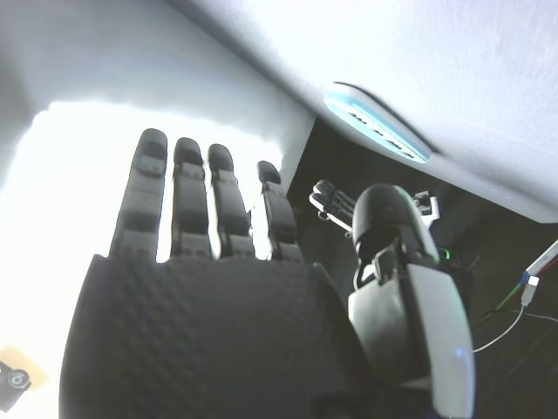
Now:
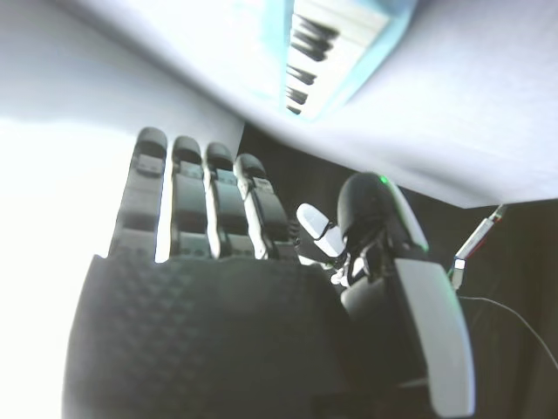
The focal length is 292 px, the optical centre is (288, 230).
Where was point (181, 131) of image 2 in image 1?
[262, 125]
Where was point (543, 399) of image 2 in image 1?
out of view
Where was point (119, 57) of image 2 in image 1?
[221, 55]
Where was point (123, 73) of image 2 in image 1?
[222, 70]
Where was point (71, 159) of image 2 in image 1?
[172, 142]
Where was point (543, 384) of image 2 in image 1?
out of view
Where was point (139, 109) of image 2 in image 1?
[231, 103]
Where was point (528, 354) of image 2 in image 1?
out of view
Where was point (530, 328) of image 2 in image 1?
out of view
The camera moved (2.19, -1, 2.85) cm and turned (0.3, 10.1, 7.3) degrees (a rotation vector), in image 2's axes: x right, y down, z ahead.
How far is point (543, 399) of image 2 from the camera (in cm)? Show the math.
Same point in image 1: out of view, so can't triangulate
Depth ≈ 80.1 cm
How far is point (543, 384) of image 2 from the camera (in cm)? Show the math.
Same point in image 1: out of view, so can't triangulate
Depth ≈ 80.1 cm
